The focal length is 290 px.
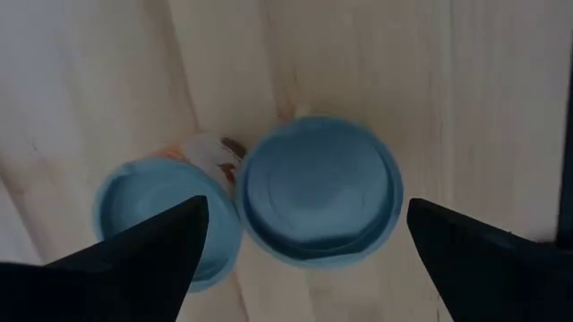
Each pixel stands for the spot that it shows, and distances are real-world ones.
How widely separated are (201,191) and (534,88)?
7.27 inches

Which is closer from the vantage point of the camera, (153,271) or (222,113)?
(153,271)

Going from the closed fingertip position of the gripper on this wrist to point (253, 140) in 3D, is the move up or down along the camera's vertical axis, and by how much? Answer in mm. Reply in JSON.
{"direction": "up", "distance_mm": 33}

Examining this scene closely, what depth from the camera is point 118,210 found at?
129 mm

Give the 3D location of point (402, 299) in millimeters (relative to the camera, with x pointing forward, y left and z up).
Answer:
(202, -80, -95)

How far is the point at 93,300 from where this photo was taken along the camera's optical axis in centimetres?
5.1

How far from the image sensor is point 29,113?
175 mm

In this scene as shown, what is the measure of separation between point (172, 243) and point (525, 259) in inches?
3.34

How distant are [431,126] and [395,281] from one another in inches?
4.22

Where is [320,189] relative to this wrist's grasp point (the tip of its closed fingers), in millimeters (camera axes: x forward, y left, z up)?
(16, -4, 8)

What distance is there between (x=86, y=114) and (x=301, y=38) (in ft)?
0.446

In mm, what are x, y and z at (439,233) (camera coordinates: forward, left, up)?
(90, -47, -22)

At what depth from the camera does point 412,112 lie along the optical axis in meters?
0.165

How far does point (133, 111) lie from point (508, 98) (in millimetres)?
216

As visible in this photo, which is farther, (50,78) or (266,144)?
(50,78)

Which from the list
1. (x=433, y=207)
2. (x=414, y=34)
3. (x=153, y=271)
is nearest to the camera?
(x=153, y=271)

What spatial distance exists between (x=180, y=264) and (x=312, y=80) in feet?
0.389

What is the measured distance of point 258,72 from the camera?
162 millimetres

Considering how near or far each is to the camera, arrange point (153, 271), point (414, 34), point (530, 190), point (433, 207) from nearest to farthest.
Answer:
point (153, 271) < point (433, 207) < point (414, 34) < point (530, 190)

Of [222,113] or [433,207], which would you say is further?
[222,113]

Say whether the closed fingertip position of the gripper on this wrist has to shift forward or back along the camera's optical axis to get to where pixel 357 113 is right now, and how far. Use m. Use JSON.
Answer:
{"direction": "forward", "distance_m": 0.057}

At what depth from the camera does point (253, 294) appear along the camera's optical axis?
20.6cm

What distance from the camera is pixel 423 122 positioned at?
0.167 metres

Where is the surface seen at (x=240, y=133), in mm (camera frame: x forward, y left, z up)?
(173, 29, 18)

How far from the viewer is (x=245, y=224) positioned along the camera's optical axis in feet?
0.412

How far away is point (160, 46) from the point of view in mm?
161

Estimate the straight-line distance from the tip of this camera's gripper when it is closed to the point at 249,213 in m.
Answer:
0.032
